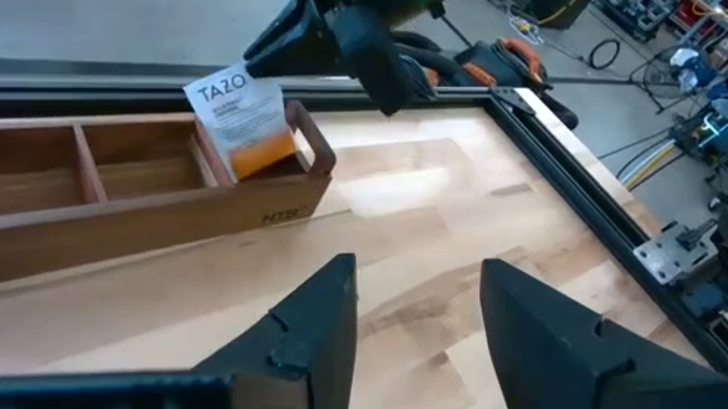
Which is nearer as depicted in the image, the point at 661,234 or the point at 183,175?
the point at 183,175

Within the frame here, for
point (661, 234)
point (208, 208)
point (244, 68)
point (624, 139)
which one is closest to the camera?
point (208, 208)

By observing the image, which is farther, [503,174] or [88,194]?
[503,174]

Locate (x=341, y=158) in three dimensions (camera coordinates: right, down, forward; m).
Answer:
(-0.021, -0.046, 0.469)

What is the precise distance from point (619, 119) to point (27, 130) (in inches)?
147.94

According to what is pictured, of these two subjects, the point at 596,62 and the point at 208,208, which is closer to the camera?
the point at 208,208

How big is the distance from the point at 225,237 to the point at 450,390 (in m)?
0.199

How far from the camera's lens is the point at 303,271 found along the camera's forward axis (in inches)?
14.26

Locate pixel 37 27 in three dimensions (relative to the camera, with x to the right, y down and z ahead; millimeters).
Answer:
(-1135, -618, 1673)

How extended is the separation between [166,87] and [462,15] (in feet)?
11.051

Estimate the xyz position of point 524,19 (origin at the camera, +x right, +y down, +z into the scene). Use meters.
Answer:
(1.363, -1.568, 3.946)

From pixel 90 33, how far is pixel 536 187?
5.916 feet

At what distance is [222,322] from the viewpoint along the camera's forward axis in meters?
0.309

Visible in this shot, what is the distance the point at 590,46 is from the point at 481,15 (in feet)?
4.291

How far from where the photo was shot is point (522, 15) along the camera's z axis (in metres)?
3.957

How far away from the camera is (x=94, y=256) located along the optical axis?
28.8cm

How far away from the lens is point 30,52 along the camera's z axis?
5.190ft

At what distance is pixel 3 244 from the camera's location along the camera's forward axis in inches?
9.80

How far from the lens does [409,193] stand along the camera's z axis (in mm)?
479

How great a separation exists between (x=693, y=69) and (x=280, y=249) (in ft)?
15.886

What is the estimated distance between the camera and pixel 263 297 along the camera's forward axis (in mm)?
333

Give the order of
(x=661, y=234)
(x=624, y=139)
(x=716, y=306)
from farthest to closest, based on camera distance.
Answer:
(x=624, y=139)
(x=661, y=234)
(x=716, y=306)

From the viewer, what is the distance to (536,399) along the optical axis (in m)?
0.078
